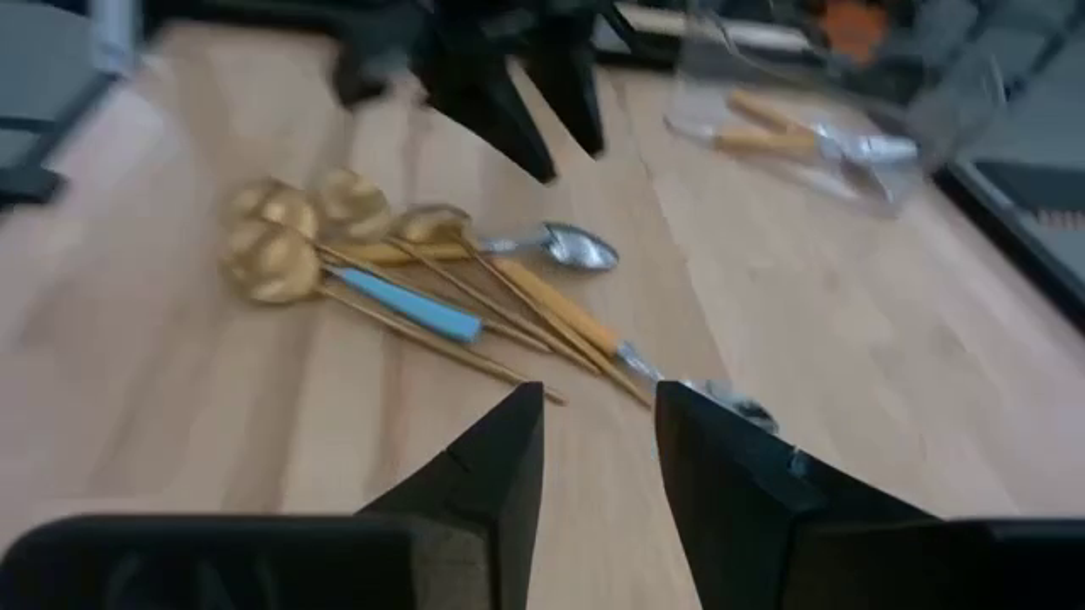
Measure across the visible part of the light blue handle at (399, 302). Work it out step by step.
True span ≈ 9.1 cm
Endpoints: (337, 277), (479, 334)
Span in the image = sqrt((479 - 337)^2 + (334 - 277)^2) = 153 px
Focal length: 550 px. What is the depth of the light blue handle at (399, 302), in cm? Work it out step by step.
Depth = focal length * true span / span in the image = 550 * 9.1 / 153 = 32.7 cm
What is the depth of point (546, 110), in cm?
50.2
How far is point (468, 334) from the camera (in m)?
0.299
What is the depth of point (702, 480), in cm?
8.1
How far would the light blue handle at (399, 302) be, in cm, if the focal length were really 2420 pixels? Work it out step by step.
Depth = focal length * true span / span in the image = 2420 * 9.1 / 153 = 143.9 cm
